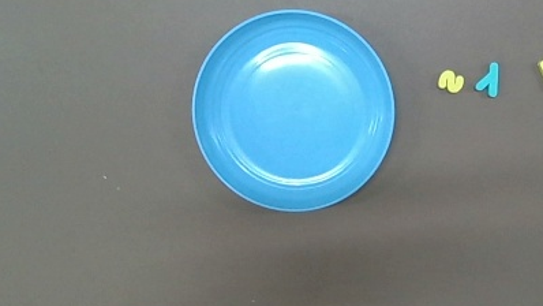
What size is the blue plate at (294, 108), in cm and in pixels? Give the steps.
Actual size ≈ 19.8 cm
Edges: (191, 110), (394, 110)
Size in pixels = 394 - 191 = 203 px
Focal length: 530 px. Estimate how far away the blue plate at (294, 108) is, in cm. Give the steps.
Distance from the camera = focal length · actual size / size in pixels = 530 · 19.8 / 203 = 51.7 cm
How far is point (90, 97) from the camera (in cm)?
53.7
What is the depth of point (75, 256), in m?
0.56
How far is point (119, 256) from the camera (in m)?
0.56
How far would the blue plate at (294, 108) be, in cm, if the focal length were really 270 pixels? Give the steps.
Distance from the camera = focal length · actual size / size in pixels = 270 · 19.8 / 203 = 26.3 cm
